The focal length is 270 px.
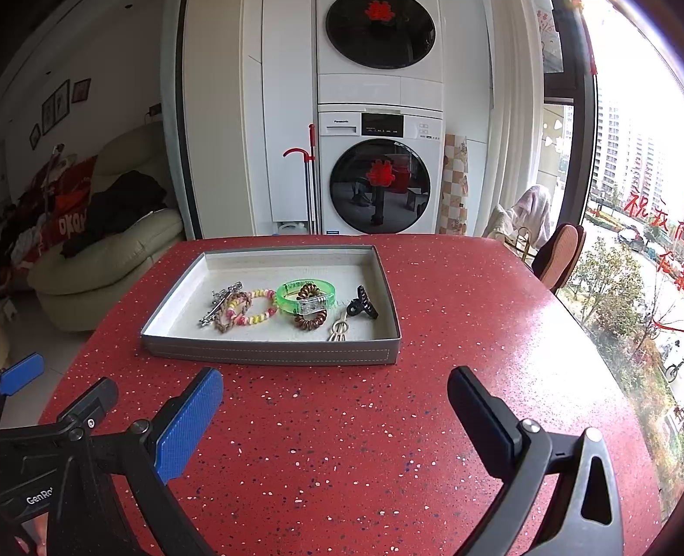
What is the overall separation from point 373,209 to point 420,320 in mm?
1068

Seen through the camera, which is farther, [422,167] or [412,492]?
[422,167]

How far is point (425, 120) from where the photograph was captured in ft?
3.482

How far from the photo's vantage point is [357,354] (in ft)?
0.828

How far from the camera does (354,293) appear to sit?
1.198ft

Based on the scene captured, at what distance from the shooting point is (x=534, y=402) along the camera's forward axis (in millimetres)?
203

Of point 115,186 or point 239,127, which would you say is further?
point 115,186

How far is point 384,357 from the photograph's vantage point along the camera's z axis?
25.6 centimetres

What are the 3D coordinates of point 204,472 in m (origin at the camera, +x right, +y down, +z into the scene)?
(-0.112, 0.157, 0.153)

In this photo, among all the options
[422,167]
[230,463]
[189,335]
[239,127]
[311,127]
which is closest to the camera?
[230,463]

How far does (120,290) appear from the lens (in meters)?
0.801

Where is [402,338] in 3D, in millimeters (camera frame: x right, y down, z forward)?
(70, 69, 296)

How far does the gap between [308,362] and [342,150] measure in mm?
1131

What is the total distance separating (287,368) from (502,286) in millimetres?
355

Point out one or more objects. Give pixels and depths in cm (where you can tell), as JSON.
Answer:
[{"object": "brown spiral hair tie", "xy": [310, 324]}, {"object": "chair", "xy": [558, 254], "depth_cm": 62.5}, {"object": "shallow grey tray", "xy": [272, 354], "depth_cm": 24.9}, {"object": "silver clip", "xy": [219, 303], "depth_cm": 33.1}, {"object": "green bangle", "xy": [305, 296]}, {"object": "pale hairpin", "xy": [338, 331], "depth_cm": 29.6}]

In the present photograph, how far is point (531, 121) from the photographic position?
28.83 inches

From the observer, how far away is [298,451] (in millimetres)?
181

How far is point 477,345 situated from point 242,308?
0.300 m
